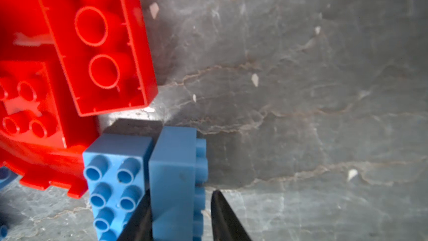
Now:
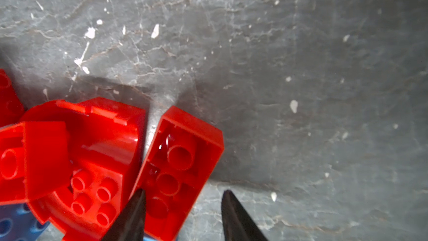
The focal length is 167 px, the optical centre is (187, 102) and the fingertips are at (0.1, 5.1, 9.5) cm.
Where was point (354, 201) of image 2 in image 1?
[359, 60]
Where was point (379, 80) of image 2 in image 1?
out of view
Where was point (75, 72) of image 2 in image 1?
out of view
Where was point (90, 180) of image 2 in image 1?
[15, 84]
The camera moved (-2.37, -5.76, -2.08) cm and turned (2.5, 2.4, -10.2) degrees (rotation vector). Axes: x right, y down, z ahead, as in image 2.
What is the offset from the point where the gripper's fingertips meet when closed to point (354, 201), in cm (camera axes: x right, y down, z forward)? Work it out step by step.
In image 1: (359, 60)
Lens distortion: small, but non-square pixels can throw off triangulation
Estimated depth ≈ 10.3 cm
Right of the camera ≈ 10.3 cm
Down from the camera ≈ 5.7 cm
From the fingertips = (right, down, depth) − fingertips = (10.3, 5.7, 10.3) − (0.1, 5.1, 9.5) = (10.2, 0.6, 0.8) cm
Would closing now pinch that exact spot? no
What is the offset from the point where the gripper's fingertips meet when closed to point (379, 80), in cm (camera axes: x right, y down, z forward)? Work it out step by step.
In image 1: out of view, so can't triangulate
Estimated depth ≈ 8.6 cm
Right of the camera = (x − centre x) × depth ÷ focal length = (379 − 187) × 8.6 ÷ 167 = 9.9 cm
Down from the camera = (y − centre y) × depth ÷ focal length = (80 − 102) × 8.6 ÷ 167 = -1.1 cm
From the fingertips = (right, down, depth) − fingertips = (9.9, -1.1, 8.6) − (0.1, 5.1, 9.5) = (9.8, -6.2, -0.9) cm
Would closing now pinch that exact spot? no
